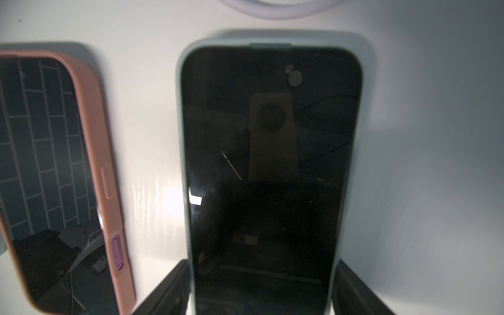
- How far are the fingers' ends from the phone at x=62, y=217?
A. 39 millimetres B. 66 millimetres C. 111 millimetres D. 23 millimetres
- C
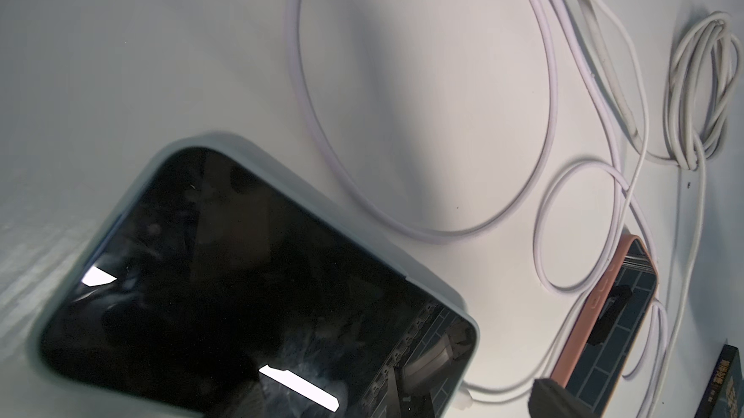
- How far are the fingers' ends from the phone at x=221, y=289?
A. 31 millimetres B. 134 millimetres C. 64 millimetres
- C
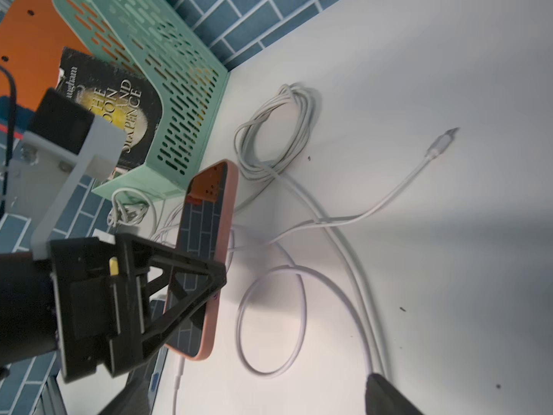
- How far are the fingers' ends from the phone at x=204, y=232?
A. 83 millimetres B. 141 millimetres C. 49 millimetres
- B
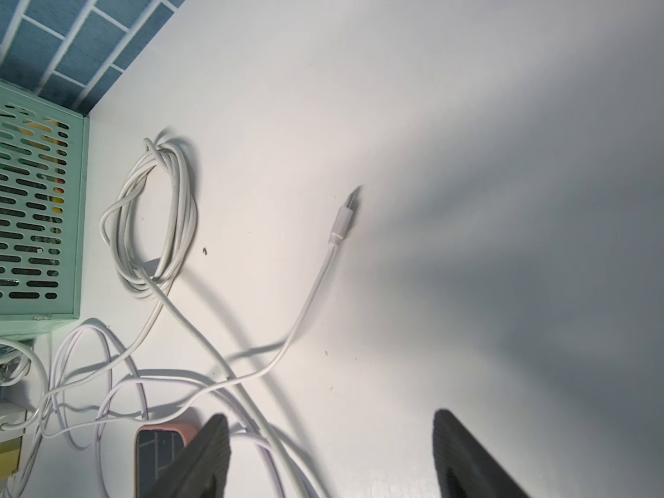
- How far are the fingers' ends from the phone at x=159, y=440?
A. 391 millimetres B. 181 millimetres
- B
